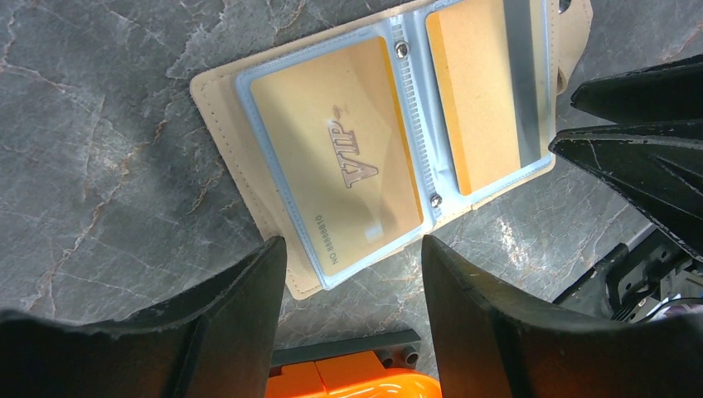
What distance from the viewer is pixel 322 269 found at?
16.7cm

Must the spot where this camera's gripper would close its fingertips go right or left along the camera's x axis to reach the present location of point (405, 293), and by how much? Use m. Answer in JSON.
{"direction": "right", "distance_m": 0.028}

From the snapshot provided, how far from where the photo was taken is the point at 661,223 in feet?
0.491

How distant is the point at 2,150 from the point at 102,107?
1.19 inches

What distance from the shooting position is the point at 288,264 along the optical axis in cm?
16.0

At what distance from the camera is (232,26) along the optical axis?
4.75 inches

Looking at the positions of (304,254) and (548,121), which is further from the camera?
(548,121)

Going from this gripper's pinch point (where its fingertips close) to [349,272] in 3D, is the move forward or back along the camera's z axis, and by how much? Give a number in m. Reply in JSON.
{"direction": "forward", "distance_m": 0.025}

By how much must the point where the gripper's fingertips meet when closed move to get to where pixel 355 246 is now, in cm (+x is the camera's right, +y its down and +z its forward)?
(0.1, 0.3, 2.1)

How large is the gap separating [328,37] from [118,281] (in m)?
0.121

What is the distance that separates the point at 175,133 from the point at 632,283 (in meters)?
0.326

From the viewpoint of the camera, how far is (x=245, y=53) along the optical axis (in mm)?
125

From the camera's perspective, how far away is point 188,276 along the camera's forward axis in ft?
0.472

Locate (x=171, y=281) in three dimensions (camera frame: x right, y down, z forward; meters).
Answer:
(-0.074, 0.032, 0.142)

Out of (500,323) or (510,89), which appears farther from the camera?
(510,89)

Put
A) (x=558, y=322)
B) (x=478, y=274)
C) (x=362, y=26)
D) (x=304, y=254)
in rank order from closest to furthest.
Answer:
(x=558, y=322) → (x=478, y=274) → (x=362, y=26) → (x=304, y=254)

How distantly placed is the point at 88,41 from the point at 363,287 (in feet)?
0.476

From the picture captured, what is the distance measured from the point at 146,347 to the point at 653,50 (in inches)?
10.99

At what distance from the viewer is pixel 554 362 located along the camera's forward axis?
0.166ft

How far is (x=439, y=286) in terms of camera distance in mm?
115

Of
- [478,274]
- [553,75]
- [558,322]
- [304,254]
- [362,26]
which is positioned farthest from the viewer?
[553,75]

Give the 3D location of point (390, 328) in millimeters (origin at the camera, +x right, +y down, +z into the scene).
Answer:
(18, 71, 199)

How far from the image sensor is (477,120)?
0.171 metres

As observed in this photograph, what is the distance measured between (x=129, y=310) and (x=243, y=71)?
0.102 m

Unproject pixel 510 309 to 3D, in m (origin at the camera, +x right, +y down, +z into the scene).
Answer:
(0.033, 0.023, 0.076)

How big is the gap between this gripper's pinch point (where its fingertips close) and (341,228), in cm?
1.6
